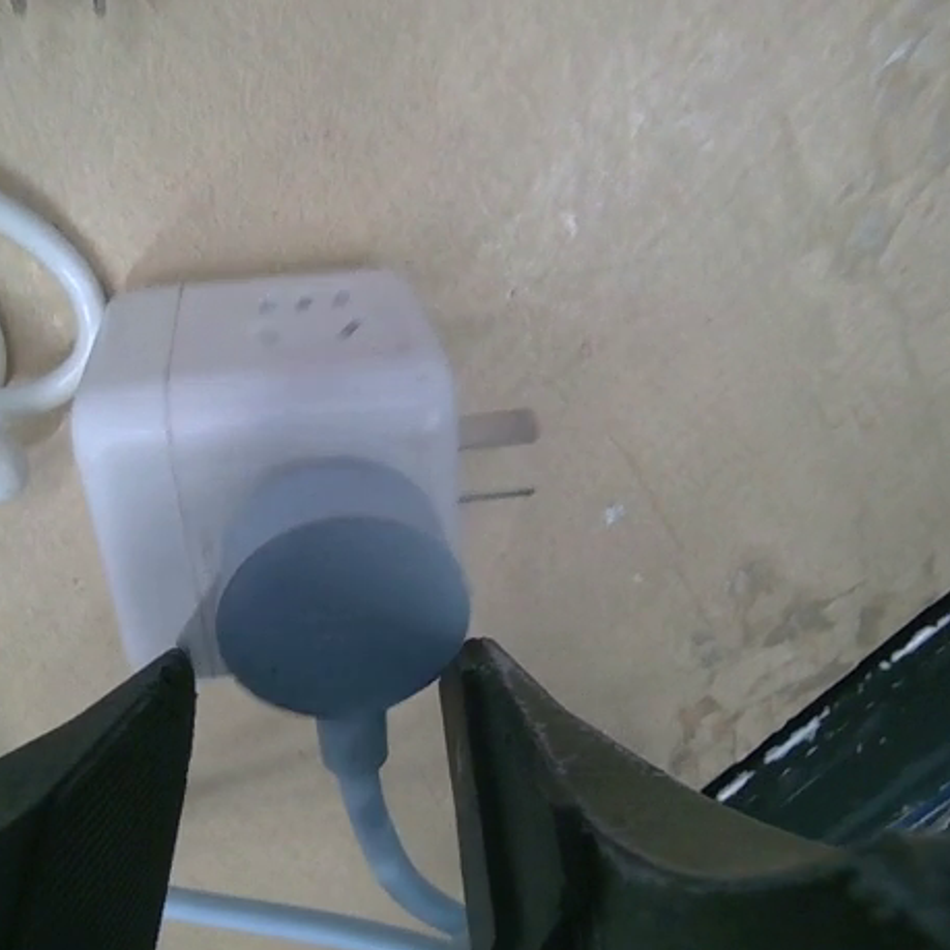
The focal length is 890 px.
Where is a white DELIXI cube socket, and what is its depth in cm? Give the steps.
Position in the image: (259, 377)
Edges: (90, 505), (455, 413)
Span in the image = √((455 − 90)² + (505 − 413)²) = 376 px
Real span ≈ 5.6 cm
Depth = focal length × real span ÷ span in the image = 890 × 5.6 ÷ 376 = 13.3 cm
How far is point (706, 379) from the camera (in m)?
0.20
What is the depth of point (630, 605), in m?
0.23
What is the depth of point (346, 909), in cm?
26.9
